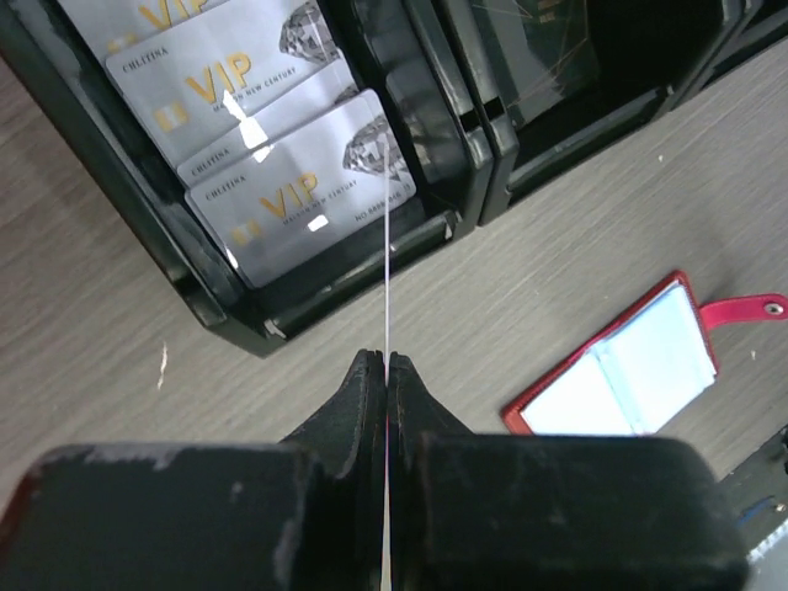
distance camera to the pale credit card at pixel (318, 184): 21.8 centimetres.
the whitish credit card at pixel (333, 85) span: 8.5 centimetres.
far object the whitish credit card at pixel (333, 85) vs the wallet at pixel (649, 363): The wallet.
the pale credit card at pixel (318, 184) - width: 5.1 centimetres.
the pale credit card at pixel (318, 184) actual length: 9.2 centimetres.
